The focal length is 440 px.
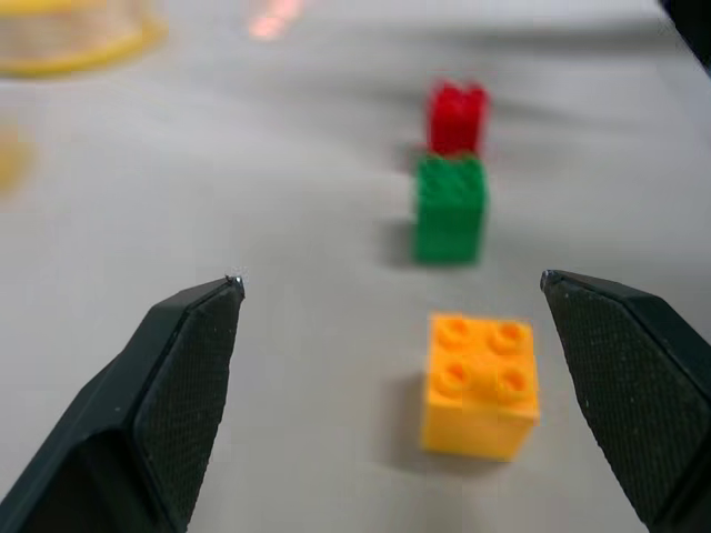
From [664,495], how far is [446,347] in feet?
0.222

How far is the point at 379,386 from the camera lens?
0.151m

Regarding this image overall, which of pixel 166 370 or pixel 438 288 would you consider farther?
pixel 438 288

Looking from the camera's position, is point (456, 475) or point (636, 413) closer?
point (636, 413)

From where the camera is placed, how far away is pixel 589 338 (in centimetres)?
8.4

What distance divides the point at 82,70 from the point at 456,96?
317 millimetres

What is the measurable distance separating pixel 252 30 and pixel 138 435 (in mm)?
427

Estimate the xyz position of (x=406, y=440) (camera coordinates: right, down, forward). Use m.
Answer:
(0.016, 0.055, 0.138)

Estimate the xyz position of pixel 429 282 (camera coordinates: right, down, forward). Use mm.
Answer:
(31, 6, 184)

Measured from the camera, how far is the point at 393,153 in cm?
24.7

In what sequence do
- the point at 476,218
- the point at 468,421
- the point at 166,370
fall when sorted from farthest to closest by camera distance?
the point at 476,218 > the point at 468,421 > the point at 166,370

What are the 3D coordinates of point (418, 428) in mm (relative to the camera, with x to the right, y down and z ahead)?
(20, 52, 141)

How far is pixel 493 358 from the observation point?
12.3 centimetres

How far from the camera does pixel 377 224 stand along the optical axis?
0.683ft

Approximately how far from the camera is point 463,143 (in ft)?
0.754

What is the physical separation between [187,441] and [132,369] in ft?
0.049

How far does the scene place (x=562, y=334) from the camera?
0.097 metres

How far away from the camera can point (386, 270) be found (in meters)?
0.189

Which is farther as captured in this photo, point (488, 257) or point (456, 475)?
point (488, 257)

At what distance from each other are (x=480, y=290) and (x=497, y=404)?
0.071 metres

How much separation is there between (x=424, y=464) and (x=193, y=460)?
8.3cm

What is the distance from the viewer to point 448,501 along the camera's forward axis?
126 mm

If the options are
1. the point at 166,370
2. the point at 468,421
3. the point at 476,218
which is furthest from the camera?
the point at 476,218
